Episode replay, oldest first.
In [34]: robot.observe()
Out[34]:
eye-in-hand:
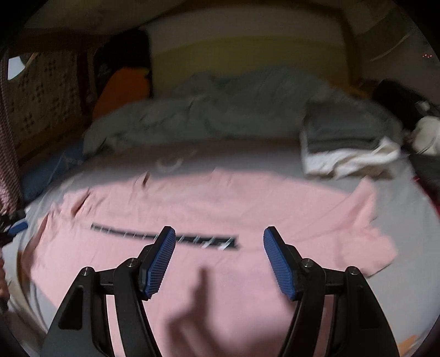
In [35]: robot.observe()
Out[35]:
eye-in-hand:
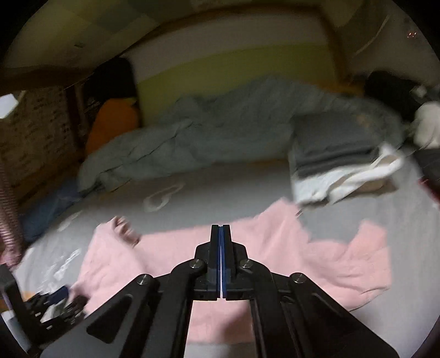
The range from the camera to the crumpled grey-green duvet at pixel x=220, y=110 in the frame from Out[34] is 22.3in.
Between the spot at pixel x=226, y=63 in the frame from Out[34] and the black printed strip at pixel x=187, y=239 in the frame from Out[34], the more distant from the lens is the spot at pixel x=226, y=63 in the frame from Out[34].
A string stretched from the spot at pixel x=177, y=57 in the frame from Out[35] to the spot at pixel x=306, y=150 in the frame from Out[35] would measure 42.2in.
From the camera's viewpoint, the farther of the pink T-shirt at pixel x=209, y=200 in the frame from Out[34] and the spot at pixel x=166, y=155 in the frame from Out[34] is the spot at pixel x=166, y=155 in the frame from Out[34].
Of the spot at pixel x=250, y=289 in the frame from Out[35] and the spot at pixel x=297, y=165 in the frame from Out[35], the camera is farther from the spot at pixel x=297, y=165 in the frame from Out[35].
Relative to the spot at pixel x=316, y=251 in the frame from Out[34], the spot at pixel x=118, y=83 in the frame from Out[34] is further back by 25.6in.
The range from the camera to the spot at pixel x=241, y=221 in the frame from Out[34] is 8.3in.
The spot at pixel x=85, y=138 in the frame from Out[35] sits 40.1in from the camera.
